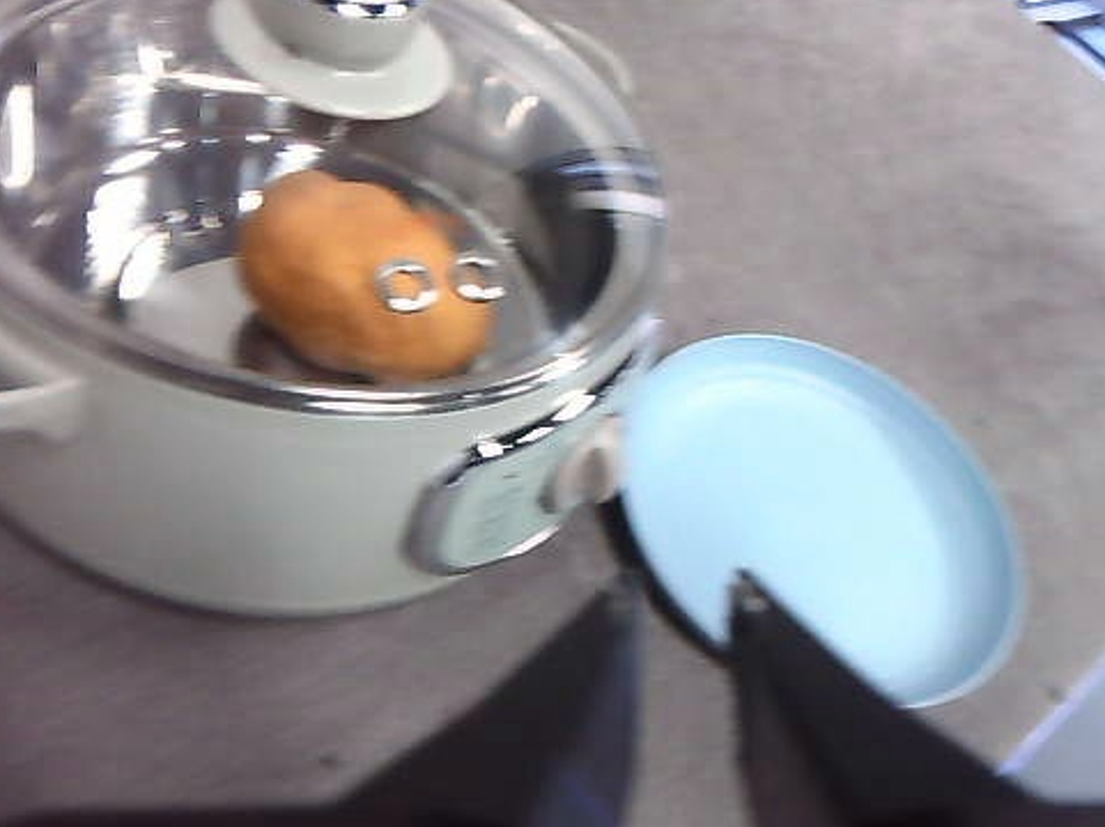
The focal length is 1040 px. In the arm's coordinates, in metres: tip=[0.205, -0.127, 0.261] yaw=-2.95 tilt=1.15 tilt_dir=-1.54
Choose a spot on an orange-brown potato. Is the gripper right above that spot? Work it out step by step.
Orange-brown potato: at (354, 274)
Spot straight below the gripper: below the picture
Gap right in the picture ≈ -0.068 m
Gap up in the picture ≈ 0.204 m
Picture right, in the arm's axes = (cos(yaw), sin(yaw)) = (cos(-2.95), sin(-2.95)) = (-0.982, -0.190)
Picture up, in the arm's axes = (-sin(yaw), cos(yaw)) = (0.190, -0.982)
Move = gap right × picture right + gap up × picture up = -0.068 × (-0.982, -0.190) + 0.204 × (0.190, -0.982) = (0.106, -0.187) m
Goal = tip + move = (0.205, -0.127) + (0.106, -0.187) = (0.311, -0.314) m
Length of the move = √(0.106² + (-0.187)²) = 0.215 m
Lined up (within 0.02 m)? 0.215 ≥ 0.02, so no
